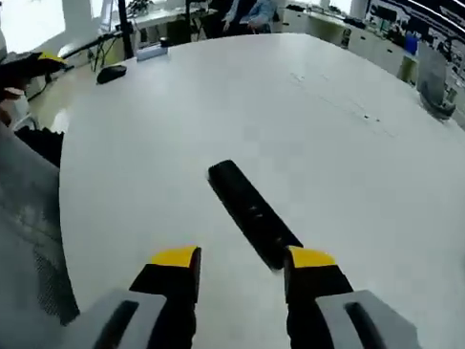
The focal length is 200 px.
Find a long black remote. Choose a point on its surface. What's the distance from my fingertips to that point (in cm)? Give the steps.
Where the fingertips would meet: pixel (258, 238), depth ≈ 12.8 cm
Long black remote: pixel (265, 230), depth ≈ 19.8 cm
Forward = object depth - fingertip depth = 19.8 - 12.8 = 7.0 cm
Right of the fingertips ≈ 1.4 cm
Down from the fingertips ≈ 2.1 cm
Straight-line distance = √(forward² + right² + down²) = √(7.0² + 1.4² + 2.1²) = 7.4 cm
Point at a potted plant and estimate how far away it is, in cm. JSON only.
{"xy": [140, 4], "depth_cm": 201.2}
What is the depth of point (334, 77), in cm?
52.5
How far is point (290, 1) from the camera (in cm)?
344.3
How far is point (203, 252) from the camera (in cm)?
19.2
